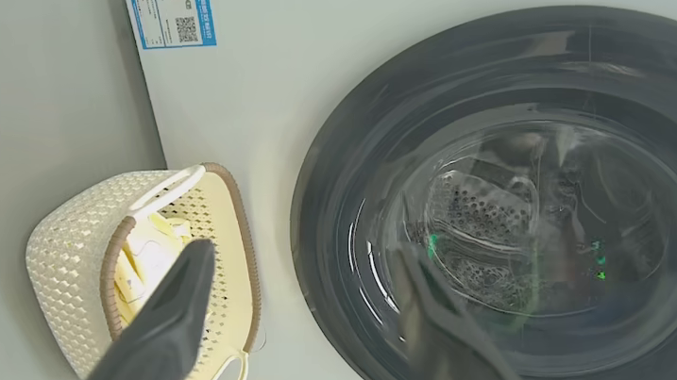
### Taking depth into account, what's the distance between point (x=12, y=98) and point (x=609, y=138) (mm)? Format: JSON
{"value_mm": 572}

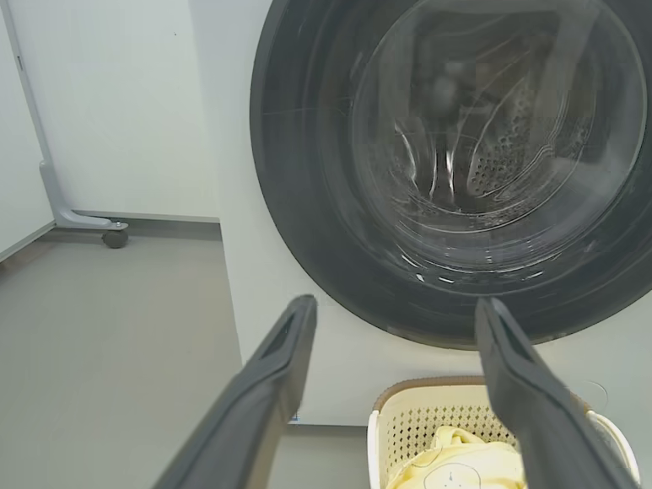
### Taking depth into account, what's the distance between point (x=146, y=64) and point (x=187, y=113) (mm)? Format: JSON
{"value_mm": 136}

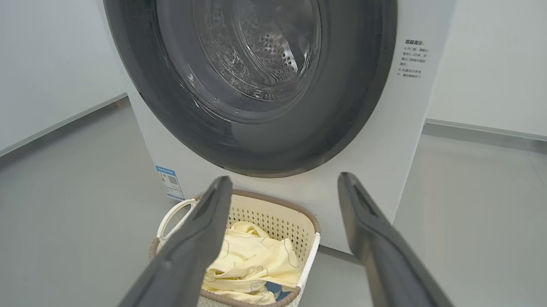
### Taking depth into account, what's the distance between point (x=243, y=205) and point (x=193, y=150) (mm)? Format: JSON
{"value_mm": 165}

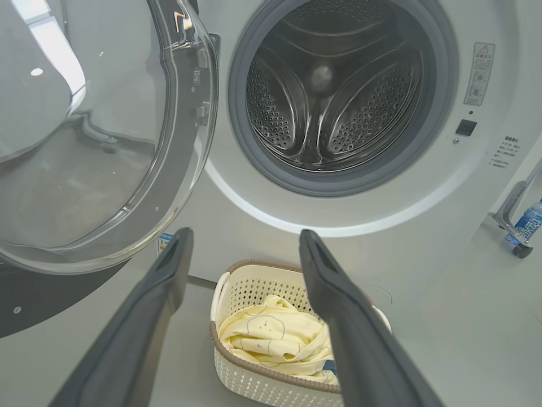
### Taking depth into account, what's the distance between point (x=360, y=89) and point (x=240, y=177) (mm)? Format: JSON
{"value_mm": 254}

